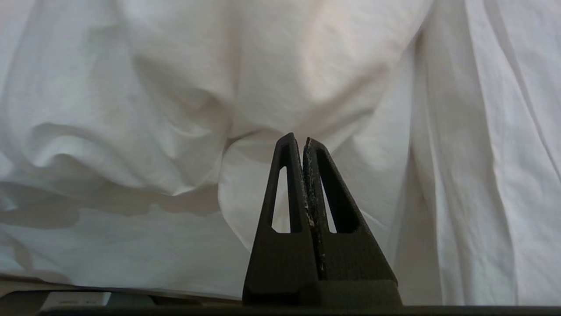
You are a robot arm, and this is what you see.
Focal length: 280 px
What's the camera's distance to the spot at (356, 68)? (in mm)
146 mm
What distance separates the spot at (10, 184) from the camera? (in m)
0.22 m
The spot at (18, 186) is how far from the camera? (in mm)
217 mm
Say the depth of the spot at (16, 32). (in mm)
168 mm
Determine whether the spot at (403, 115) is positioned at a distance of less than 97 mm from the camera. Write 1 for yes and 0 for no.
0
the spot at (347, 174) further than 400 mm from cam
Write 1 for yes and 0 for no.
0
